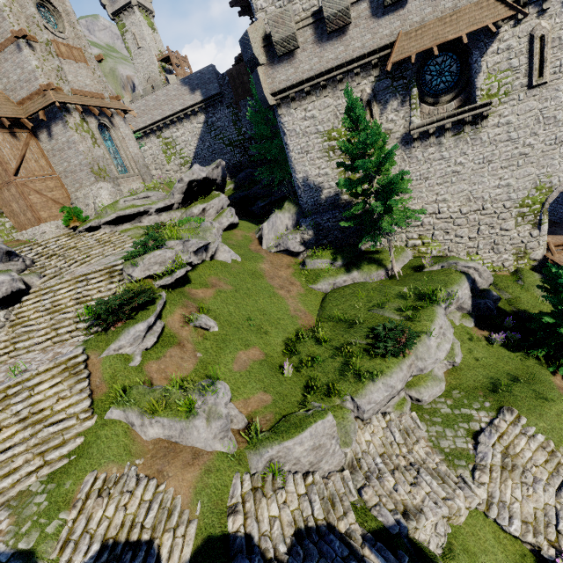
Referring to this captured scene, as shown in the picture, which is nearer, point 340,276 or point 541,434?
point 541,434

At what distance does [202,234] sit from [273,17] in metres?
12.8

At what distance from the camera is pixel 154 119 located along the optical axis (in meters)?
32.9

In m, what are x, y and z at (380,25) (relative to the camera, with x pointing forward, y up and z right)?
(15.19, 13.83, 5.34)

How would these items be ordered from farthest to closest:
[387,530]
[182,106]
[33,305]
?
[182,106] > [33,305] > [387,530]

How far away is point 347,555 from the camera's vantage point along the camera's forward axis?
705 centimetres

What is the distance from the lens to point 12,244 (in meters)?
18.2

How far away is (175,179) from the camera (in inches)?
1292

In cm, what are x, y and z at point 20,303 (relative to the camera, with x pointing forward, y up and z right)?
(1292, -103, -1197)

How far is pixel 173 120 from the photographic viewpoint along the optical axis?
32625 mm

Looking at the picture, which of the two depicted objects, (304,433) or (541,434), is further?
(541,434)

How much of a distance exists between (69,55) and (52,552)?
27312 mm

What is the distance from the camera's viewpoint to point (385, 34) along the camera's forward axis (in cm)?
1531

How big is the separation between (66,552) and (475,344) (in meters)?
16.8

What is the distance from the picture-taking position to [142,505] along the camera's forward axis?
285 inches

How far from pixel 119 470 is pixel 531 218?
80.4ft

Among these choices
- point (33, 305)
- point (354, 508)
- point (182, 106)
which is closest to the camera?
point (354, 508)

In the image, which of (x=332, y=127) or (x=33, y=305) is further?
(x=332, y=127)

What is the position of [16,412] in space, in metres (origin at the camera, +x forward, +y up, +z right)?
(8.66, -4.02, -8.16)

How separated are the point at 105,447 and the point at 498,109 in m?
23.8

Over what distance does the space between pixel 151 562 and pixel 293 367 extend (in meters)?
7.90

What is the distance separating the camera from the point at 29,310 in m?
12.7

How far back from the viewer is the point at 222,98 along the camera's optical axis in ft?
101
